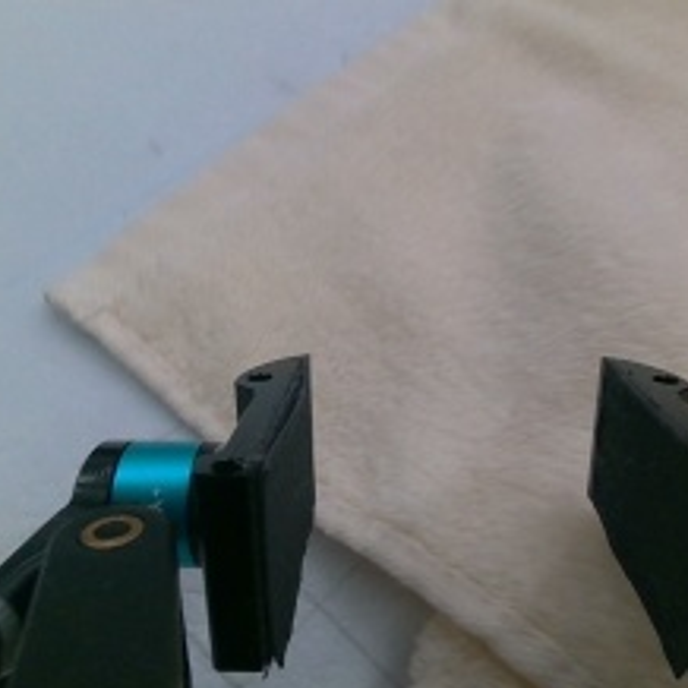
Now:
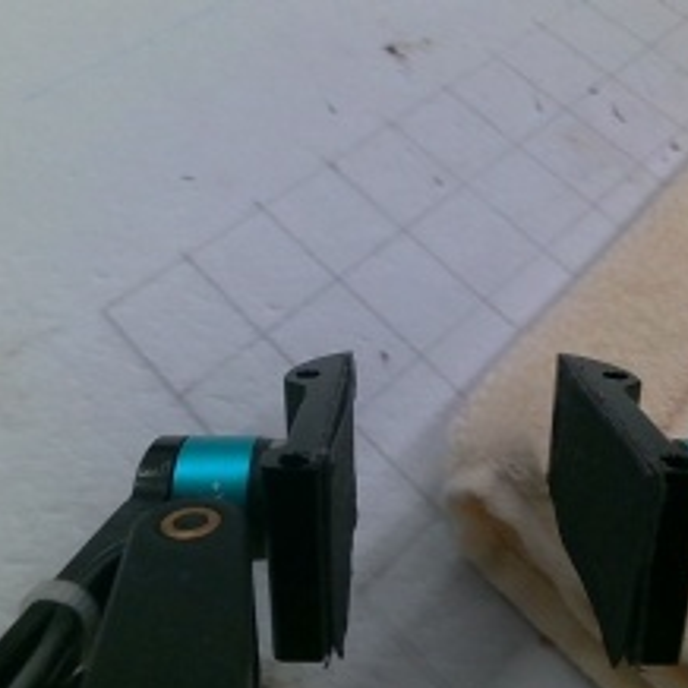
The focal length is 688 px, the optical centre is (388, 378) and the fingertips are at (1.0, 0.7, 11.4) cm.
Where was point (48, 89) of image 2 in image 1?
[29, 272]
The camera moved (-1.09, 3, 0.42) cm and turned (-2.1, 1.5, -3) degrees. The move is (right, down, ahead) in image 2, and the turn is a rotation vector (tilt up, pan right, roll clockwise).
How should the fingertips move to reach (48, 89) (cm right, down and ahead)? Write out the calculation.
Match in image 1: (29, 272)
Lens distortion: small
Without the rotation = (29, 272) rotated by (2.1, -1.5, 3) degrees = (10, 225)
Parallax in y = 225 - 89 = 136 px
Pixels from centre = 225 - 378 = -153 px
Depth = (focal length * move down - pixels from centre * move ahead) / parallax = (688 * 3 - (-153) * 0.42) / 136 = (2064 - (-64.26)) / 136 = 2128.26 / 136 = 15.6 cm
Right of the camera = (x - centre x) * depth / focal length = (48 - 388) * 15.6 / 688 = -7.7 cm
Down from the camera = (y - centre y) * depth / focal length = (89 - 378) * 15.6 / 688 = -6.6 cm
Offset = (right, down, depth) - fingertips = (-7.7, -6.6, 15.6) - (1.0, 0.7, 11.4) = (-8.7, -7.3, 4.2) cm
If I closed now, would that point be between the fingertips? no
